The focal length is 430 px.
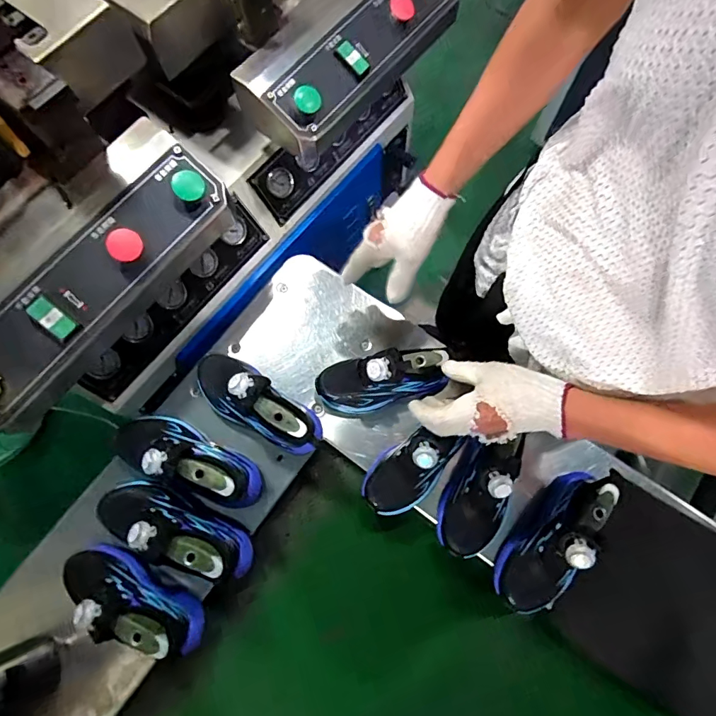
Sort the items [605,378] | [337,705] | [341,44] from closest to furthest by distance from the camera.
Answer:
1. [605,378]
2. [337,705]
3. [341,44]

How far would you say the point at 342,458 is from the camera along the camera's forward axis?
2.215 feet

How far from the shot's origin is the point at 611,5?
1.267 ft

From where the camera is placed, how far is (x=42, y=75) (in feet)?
1.543

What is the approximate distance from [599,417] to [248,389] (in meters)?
0.409

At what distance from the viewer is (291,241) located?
2.887ft

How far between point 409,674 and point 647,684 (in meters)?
0.316

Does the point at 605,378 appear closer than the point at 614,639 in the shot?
Yes

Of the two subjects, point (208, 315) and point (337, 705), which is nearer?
point (337, 705)

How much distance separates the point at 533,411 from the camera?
44.1cm

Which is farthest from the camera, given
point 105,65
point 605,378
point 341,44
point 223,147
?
point 223,147

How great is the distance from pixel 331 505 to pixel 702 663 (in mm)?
550

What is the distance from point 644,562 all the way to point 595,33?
26.46 inches

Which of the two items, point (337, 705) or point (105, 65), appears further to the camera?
point (337, 705)

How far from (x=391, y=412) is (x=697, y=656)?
53.4 cm

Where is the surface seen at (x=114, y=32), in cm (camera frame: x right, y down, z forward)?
(-30.5, -40.8, 54.2)

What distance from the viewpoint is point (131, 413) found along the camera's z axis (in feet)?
2.634

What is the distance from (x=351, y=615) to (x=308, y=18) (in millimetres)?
920

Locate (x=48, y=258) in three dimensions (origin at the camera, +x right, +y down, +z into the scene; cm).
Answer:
(-38.2, -12.3, 53.4)

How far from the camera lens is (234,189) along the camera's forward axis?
2.513 ft

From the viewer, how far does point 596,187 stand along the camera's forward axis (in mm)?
358

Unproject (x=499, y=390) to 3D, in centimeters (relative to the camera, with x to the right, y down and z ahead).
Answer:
(14.9, 3.5, 45.6)

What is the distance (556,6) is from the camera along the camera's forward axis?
37.5 centimetres
